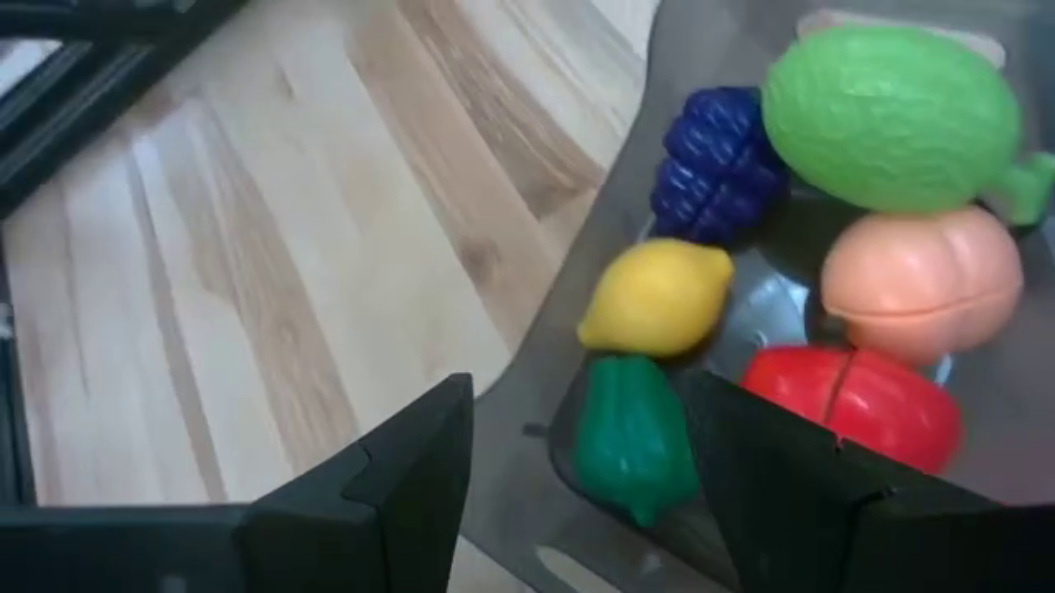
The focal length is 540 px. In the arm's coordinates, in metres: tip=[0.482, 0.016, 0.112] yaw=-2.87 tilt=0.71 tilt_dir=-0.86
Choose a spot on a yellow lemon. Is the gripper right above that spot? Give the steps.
Yellow lemon: pixel (656, 297)
Going straight down, the gripper lands at: (640, 413)
Error right in the image ≈ 0.007 m
Error up in the image ≈ 0.041 m
Image right, in the arm's axes = (cos(yaw), sin(yaw)) = (cos(-2.87), sin(-2.87)) = (-0.963, -0.268)
Image up, in the arm's axes = (-sin(yaw), cos(yaw)) = (0.268, -0.963)
Move = error right * image right + error up * image up = 0.007 * (-0.963, -0.268) + 0.041 * (0.268, -0.963) = (0.004, -0.041) m
New position = tip + move = (0.482, 0.016) + (0.004, -0.041) = (0.486, -0.025) m
Length of the move = sqrt(0.004^2 + (-0.041)^2) = 0.041 m
Lined up (within 0.02 m)? 0.041 >= 0.02, so no
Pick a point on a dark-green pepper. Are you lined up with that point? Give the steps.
Dark-green pepper: pixel (627, 437)
Going straight down, the gripper lands at: (640, 413)
Error right in the image ≈ -0.004 m
Error up in the image ≈ -0.008 m
Image right, in the arm's axes = (cos(yaw), sin(yaw)) = (cos(-2.87), sin(-2.87)) = (-0.963, -0.268)
Image up, in the arm's axes = (-sin(yaw), cos(yaw)) = (0.268, -0.963)
Move = error right * image right + error up * image up = -0.004 * (-0.963, -0.268) + (-0.008) * (0.268, -0.963) = (0.002, 0.009) m
New position = tip + move = (0.482, 0.016) + (0.002, 0.009) = (0.484, 0.025) m
Length of the move = sqrt(0.002^2 + 0.009^2) = 0.009 m
Lined up (within 0.02 m)? 0.009 < 0.02, so yes
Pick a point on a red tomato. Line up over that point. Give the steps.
Red tomato: pixel (849, 404)
Going straight down, the gripper lands at: (640, 413)
Error right in the image ≈ 0.061 m
Error up in the image ≈ 0.001 m
Image right, in the arm's axes = (cos(yaw), sin(yaw)) = (cos(-2.87), sin(-2.87)) = (-0.963, -0.268)
Image up, in the arm's axes = (-sin(yaw), cos(yaw)) = (0.268, -0.963)
Move = error right * image right + error up * image up = 0.061 * (-0.963, -0.268) + 0.001 * (0.268, -0.963) = (-0.058, -0.017) m
New position = tip + move = (0.482, 0.016) + (-0.058, -0.017) = (0.424, -0.001) m
Length of the move = sqrt((-0.058)^2 + (-0.017)^2) = 0.060 m
Lined up before moving (within 0.02 m)? 0.060 >= 0.02, so no
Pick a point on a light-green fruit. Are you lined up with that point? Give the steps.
Light-green fruit: pixel (892, 112)
Going straight down, the gripper lands at: (640, 413)
Error right in the image ≈ 0.079 m
Error up in the image ≈ 0.078 m
Image right, in the arm's axes = (cos(yaw), sin(yaw)) = (cos(-2.87), sin(-2.87)) = (-0.963, -0.268)
Image up, in the arm's axes = (-sin(yaw), cos(yaw)) = (0.268, -0.963)
Move = error right * image right + error up * image up = 0.079 * (-0.963, -0.268) + 0.078 * (0.268, -0.963) = (-0.055, -0.096) m
New position = tip + move = (0.482, 0.016) + (-0.055, -0.096) = (0.427, -0.080) m
Length of the move = sqrt((-0.055)^2 + (-0.096)^2) = 0.111 m
Lined up (within 0.02 m)? 0.111 >= 0.02, so no
